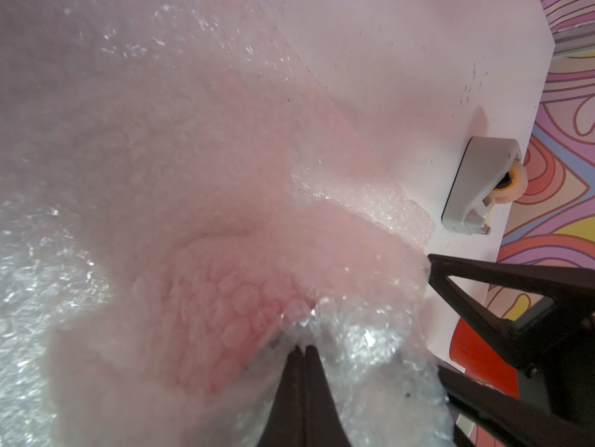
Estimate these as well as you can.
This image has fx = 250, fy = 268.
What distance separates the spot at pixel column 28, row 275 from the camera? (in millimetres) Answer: 104 mm.
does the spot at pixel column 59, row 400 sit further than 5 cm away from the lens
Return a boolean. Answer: True
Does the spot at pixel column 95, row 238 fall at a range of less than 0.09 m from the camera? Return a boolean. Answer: False
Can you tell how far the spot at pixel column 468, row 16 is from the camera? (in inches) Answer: 10.3 in.
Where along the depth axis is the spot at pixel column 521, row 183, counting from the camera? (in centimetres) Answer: 29.1 cm.
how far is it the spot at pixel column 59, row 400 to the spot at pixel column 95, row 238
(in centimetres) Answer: 7.4 cm.
